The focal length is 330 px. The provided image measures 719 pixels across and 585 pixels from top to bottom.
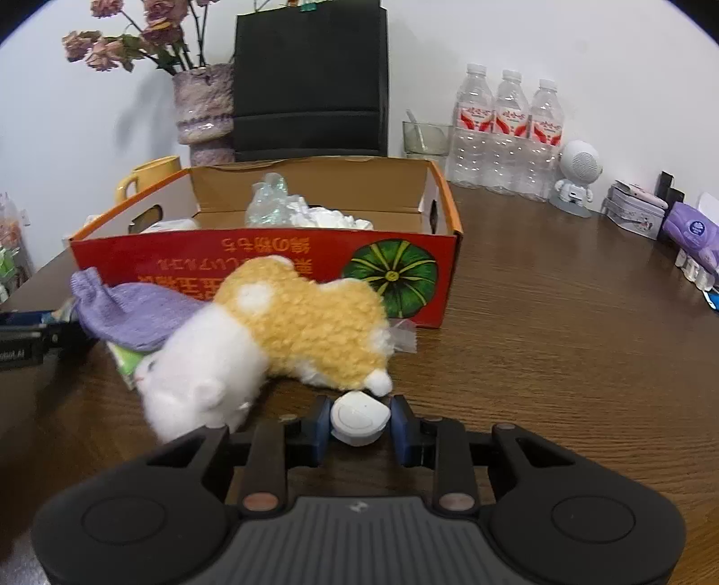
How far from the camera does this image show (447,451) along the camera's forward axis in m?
0.077

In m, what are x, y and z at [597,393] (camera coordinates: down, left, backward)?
(0.046, -0.158, -0.178)

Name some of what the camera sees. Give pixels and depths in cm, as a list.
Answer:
- plush hamster (278, 333): 15.9 cm
- white figurine (577, 178): 44.9 cm

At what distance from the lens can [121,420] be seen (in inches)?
6.30

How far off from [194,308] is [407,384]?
0.145 m

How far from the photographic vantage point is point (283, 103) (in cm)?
44.2

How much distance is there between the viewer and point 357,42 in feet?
1.178

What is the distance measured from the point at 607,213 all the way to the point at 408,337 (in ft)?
1.904

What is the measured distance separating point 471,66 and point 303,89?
27.8 centimetres

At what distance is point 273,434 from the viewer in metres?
0.085

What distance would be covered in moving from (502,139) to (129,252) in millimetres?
544

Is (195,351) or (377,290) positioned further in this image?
(377,290)

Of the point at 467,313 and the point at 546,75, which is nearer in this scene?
the point at 467,313

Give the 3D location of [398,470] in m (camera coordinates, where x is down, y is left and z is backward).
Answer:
(0.070, -0.018, -0.149)

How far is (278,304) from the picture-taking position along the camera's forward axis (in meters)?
0.162

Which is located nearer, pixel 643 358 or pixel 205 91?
pixel 643 358

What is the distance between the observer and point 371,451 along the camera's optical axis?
6.19 inches

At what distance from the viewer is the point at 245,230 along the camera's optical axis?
19.2 centimetres
